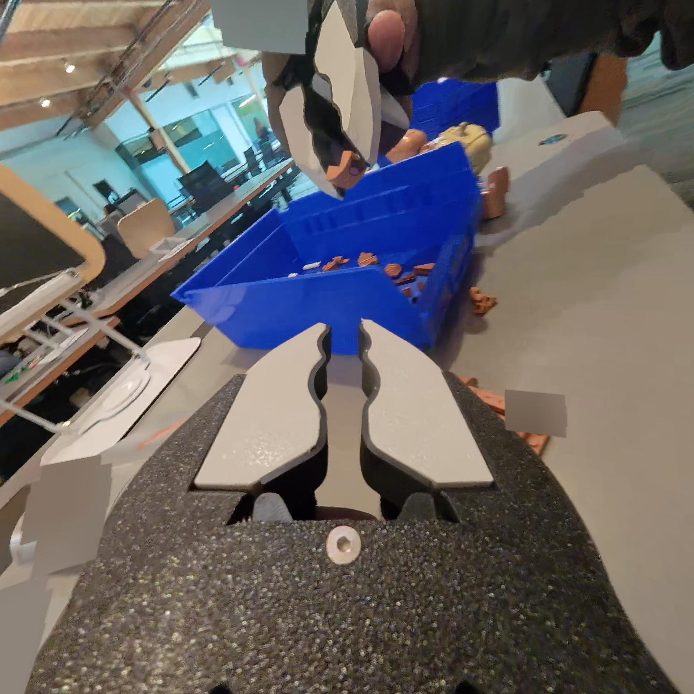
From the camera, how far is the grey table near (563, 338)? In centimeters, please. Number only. 20.6
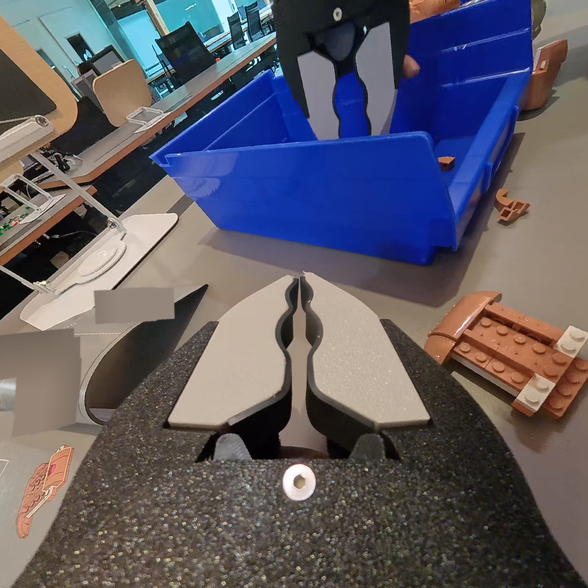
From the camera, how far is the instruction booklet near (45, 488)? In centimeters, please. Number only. 19.0
